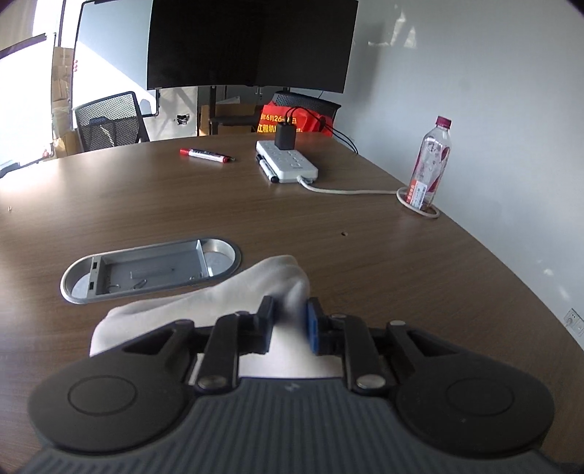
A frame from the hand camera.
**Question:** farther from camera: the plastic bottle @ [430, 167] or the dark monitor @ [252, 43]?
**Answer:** dark monitor

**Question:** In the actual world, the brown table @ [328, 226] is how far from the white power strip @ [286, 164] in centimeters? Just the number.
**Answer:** 21.2

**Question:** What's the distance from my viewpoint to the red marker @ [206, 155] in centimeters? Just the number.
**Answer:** 61.6

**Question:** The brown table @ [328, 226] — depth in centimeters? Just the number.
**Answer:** 43.9

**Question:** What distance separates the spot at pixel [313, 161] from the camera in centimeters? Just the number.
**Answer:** 68.7

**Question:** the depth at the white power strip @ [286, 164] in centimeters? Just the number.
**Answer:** 57.8

